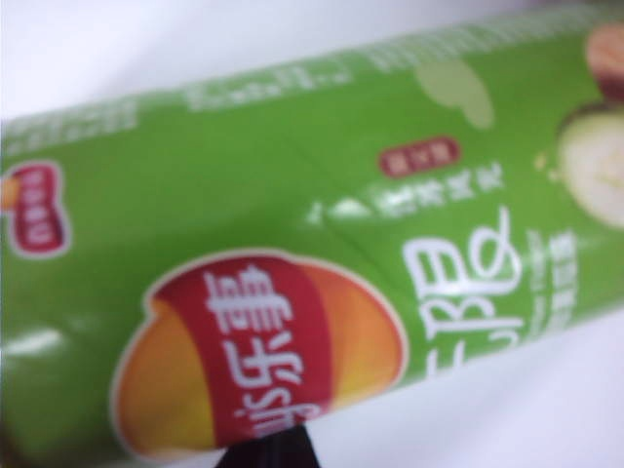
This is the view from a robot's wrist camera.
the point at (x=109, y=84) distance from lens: 11.3 cm
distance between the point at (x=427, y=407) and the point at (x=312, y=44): 11.2 cm
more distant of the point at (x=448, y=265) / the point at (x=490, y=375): the point at (x=490, y=375)
